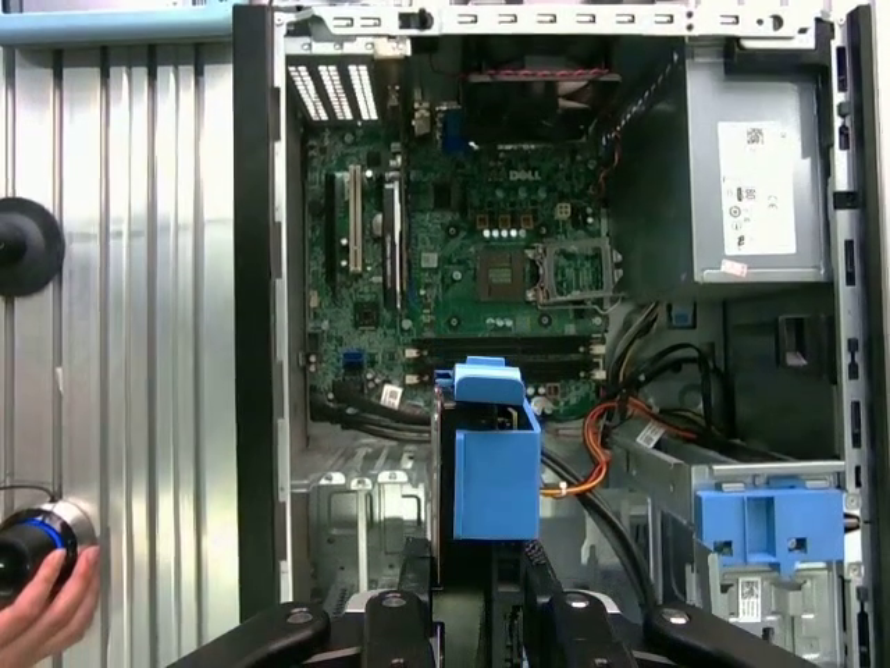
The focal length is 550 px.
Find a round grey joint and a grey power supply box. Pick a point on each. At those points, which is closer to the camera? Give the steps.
Round grey joint: at (677, 618), depth ~ 10.6 cm
Grey power supply box: at (718, 181), depth ~ 31.9 cm
Depths: 10.6 < 31.9
Closer to the camera: round grey joint
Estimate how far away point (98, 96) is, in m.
0.466
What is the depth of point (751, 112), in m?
0.320
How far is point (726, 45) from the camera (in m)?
0.315
